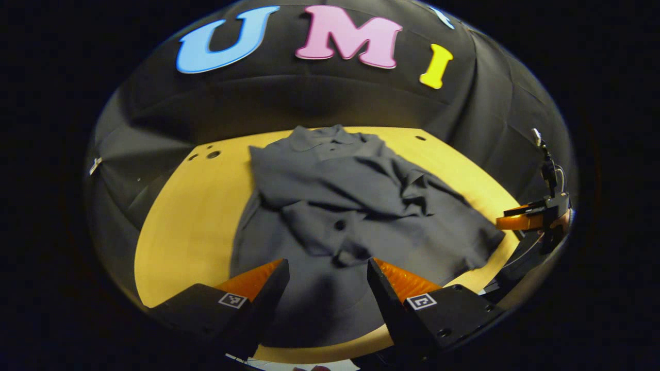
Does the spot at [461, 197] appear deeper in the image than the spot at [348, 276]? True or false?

True.

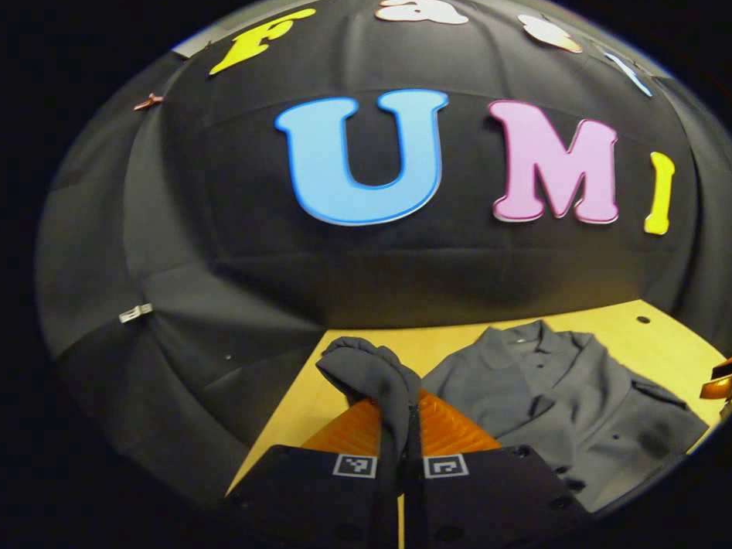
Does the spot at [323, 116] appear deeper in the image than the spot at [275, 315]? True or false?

False.

